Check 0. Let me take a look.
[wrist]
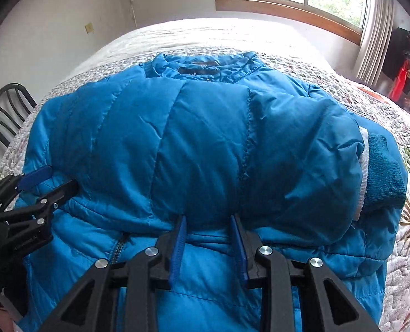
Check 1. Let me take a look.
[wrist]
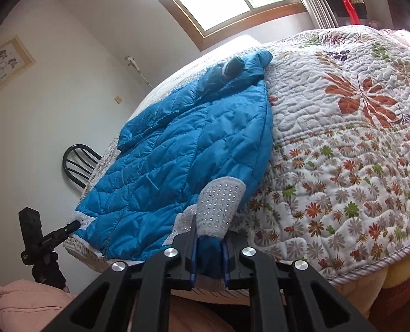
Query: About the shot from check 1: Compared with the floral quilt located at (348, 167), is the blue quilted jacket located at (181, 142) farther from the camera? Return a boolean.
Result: true
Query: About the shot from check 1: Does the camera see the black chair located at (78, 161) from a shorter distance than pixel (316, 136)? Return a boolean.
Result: false
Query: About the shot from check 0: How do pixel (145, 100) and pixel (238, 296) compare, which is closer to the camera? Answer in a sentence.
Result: That's pixel (238, 296).
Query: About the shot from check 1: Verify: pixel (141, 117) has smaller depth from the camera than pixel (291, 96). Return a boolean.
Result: false
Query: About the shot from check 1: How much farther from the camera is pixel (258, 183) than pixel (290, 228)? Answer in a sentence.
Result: Pixel (258, 183) is 2.7 centimetres farther back.
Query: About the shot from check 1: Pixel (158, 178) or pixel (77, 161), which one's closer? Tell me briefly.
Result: Pixel (158, 178).
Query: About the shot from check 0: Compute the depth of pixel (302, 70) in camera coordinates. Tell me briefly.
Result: 24.6 centimetres.
